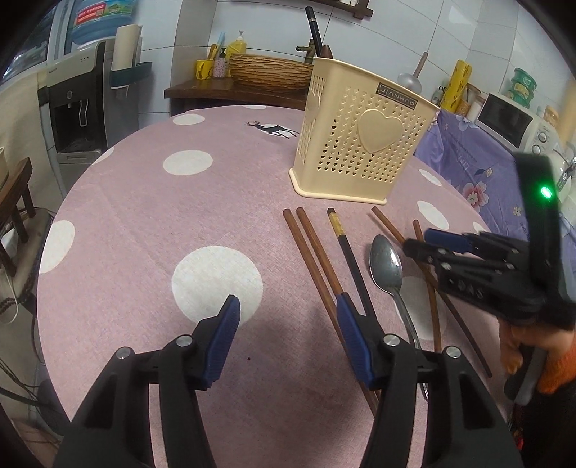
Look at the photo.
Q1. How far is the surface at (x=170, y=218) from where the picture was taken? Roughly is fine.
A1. Estimated at 19 centimeters.

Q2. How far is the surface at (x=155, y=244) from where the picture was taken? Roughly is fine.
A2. Estimated at 16 centimeters.

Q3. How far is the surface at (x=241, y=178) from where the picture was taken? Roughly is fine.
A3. Estimated at 25 centimeters.

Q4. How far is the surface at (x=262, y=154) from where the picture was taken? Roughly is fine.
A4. Estimated at 30 centimeters.

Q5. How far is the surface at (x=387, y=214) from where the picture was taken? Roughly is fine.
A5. Estimated at 27 centimeters.

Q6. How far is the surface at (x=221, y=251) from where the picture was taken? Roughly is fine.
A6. Estimated at 17 centimeters.

